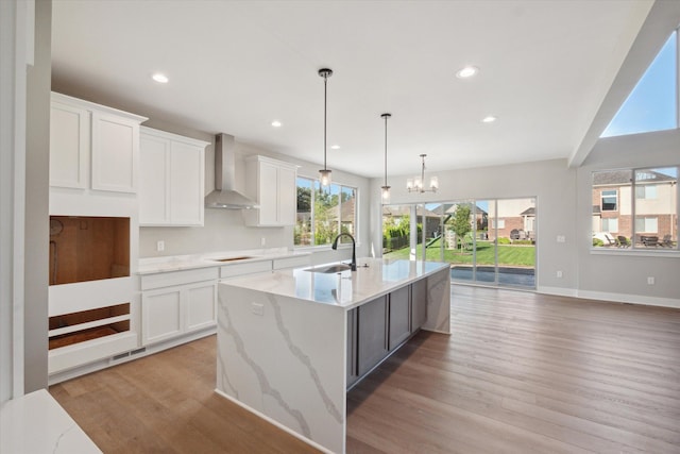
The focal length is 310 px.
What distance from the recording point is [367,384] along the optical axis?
2.63 metres

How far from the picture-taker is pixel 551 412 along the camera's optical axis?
7.28ft

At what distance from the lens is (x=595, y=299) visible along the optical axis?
5488 mm

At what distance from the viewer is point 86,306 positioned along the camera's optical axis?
2715mm

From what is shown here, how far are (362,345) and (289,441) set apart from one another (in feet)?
2.81

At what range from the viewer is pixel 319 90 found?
303cm

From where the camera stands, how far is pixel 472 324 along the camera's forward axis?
4.14 metres

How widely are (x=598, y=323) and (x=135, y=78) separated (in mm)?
6129

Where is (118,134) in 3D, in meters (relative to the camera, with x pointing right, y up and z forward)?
(-2.13, 0.89, 2.95)

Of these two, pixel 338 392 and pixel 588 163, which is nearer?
pixel 338 392

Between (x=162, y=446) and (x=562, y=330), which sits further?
(x=562, y=330)

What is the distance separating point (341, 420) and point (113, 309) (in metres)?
2.55

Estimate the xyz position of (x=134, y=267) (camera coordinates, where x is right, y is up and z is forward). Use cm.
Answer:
(-203, -40, 303)

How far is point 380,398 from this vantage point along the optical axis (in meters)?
2.40

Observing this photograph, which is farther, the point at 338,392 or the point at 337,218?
the point at 337,218

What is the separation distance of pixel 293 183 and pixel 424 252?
3842mm

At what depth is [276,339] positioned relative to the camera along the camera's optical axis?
2.05 m

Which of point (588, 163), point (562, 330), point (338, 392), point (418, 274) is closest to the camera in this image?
point (338, 392)

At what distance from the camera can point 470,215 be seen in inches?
270

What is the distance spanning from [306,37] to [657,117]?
5.65 m

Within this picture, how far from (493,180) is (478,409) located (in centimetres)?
539

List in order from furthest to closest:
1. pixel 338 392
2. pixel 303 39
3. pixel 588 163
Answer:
1. pixel 588 163
2. pixel 303 39
3. pixel 338 392

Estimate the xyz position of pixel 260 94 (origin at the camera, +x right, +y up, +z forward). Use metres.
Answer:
(-0.80, 1.35, 3.11)
